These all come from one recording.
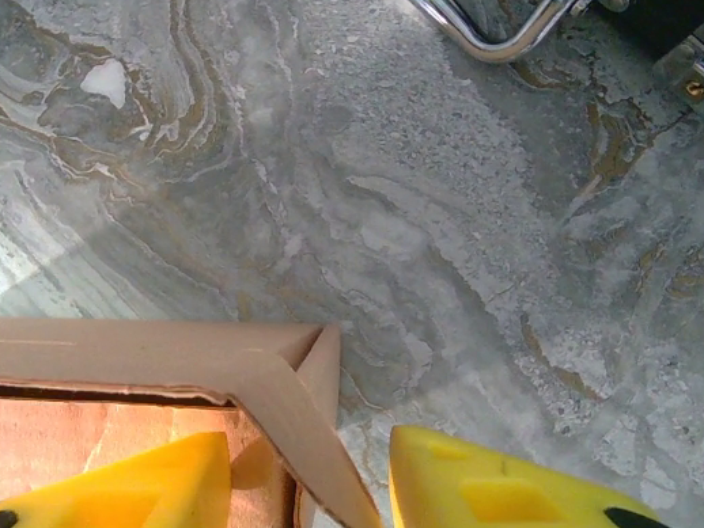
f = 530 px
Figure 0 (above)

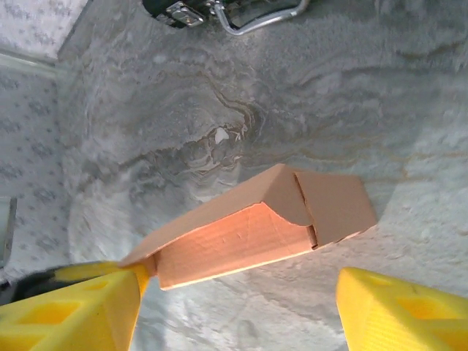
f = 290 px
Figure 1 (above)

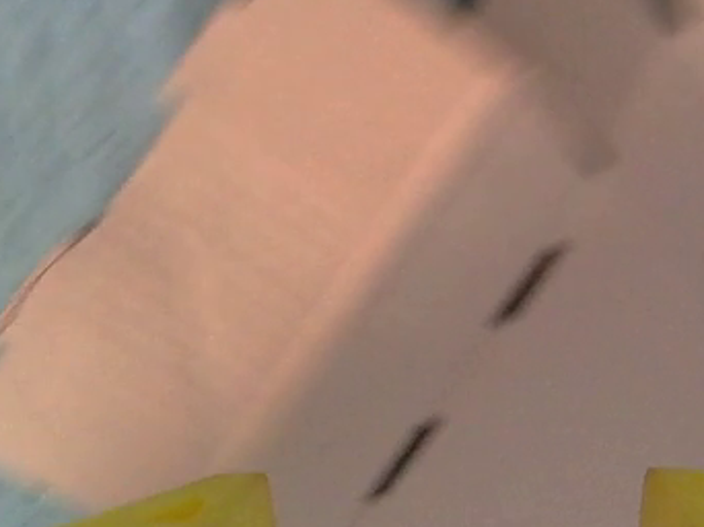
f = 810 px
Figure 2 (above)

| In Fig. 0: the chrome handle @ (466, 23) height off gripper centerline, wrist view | Up by 66 mm |
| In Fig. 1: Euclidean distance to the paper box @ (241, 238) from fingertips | 80 mm |
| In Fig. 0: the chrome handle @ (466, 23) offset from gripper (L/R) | Right by 58 mm |
